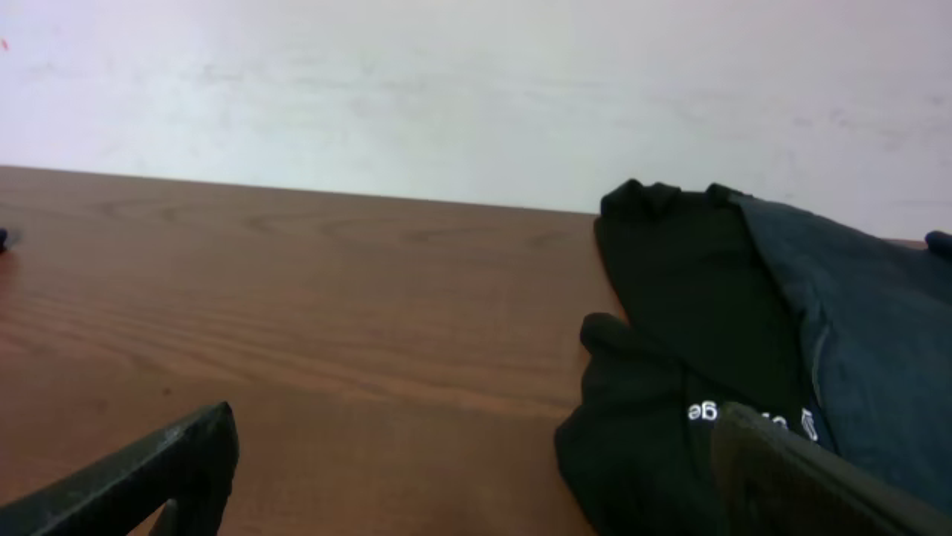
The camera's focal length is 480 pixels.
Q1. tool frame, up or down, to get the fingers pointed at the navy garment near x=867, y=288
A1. Down

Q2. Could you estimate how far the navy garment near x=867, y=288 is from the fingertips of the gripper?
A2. Approximately 36.0cm

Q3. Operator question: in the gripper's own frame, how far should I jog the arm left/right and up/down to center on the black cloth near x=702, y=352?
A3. 15.0cm to the right, 11.1cm down

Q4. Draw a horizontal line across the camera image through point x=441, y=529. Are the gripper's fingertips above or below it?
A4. Above

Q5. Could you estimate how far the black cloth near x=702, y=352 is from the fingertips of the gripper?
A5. Approximately 26.7cm

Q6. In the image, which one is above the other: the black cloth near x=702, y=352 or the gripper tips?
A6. The black cloth near x=702, y=352

